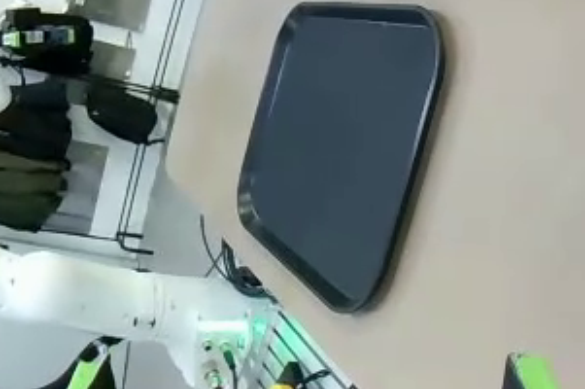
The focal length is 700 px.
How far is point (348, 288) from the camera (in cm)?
59.5
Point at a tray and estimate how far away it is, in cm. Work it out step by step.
Pixel: (352, 86)
Opposite edges: (301, 281), (373, 7)
Apparent size = √((373 - 301)² + (281 - 7)²) = 283 px
Real size ≈ 26.3 cm
Depth = focal length · real size / apparent size = 700 · 26.3 / 283 = 65.1 cm
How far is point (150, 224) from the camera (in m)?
4.465
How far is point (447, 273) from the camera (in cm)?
48.5
